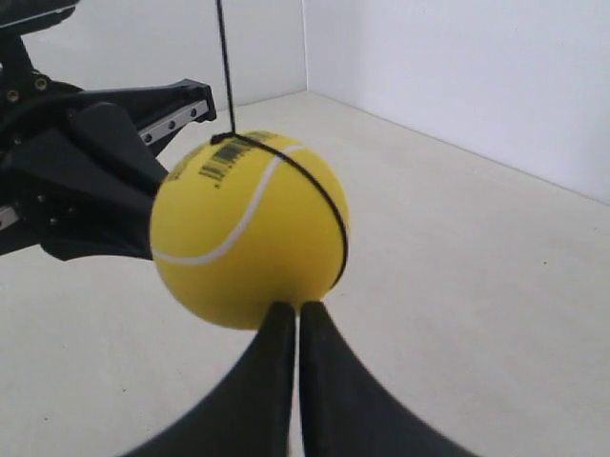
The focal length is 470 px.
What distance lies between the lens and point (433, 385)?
0.332 m

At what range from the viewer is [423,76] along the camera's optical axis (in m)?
0.726

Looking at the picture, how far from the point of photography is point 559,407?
12.19 inches

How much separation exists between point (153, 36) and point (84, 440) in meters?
0.687

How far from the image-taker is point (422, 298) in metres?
0.415

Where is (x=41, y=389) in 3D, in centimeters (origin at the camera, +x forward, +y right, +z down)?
(35.5, -19.6, 13.3)

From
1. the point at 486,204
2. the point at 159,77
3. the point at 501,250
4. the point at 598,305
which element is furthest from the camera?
the point at 159,77

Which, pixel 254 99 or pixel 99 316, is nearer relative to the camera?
pixel 99 316

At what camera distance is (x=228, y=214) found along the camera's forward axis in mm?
111

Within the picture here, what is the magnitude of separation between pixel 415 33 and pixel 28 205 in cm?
65.0

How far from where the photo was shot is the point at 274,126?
874mm

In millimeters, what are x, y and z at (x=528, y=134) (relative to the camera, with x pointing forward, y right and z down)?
(601, 285, -98)

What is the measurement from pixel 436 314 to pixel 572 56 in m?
0.339

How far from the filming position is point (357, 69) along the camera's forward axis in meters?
0.865

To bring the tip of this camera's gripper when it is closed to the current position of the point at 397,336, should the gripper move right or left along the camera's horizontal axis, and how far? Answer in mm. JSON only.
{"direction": "right", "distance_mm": 76}

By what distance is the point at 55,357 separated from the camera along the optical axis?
0.384 meters

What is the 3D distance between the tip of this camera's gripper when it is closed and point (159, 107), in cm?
17.5

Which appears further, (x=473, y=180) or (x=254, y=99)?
(x=254, y=99)

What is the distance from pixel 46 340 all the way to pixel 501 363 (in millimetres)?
368

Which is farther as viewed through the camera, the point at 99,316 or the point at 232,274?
the point at 99,316

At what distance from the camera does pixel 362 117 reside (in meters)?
0.887

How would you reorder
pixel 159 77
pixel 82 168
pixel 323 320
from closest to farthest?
1. pixel 323 320
2. pixel 82 168
3. pixel 159 77

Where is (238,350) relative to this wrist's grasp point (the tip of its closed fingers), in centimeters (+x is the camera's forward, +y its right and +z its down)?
(25.4, -5.1, 7.9)

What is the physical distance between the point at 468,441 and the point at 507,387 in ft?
0.180

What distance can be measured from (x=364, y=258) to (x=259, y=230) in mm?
373

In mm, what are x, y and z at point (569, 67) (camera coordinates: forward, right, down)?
(527, 295, -161)

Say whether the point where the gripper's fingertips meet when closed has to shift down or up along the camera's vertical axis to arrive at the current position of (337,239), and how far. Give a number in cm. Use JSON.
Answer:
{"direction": "up", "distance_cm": 2.5}
